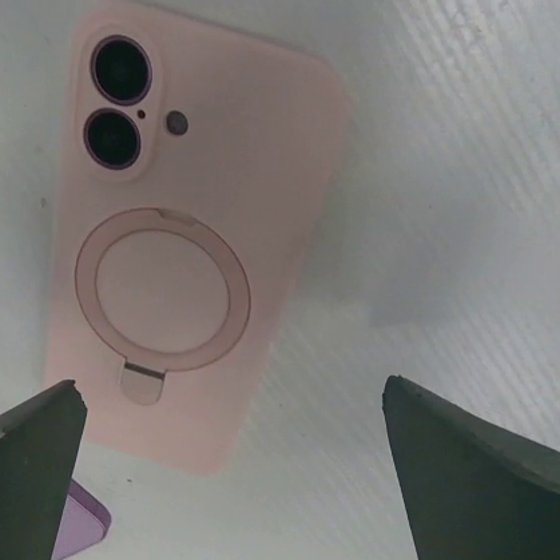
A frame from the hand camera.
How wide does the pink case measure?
7.4 cm

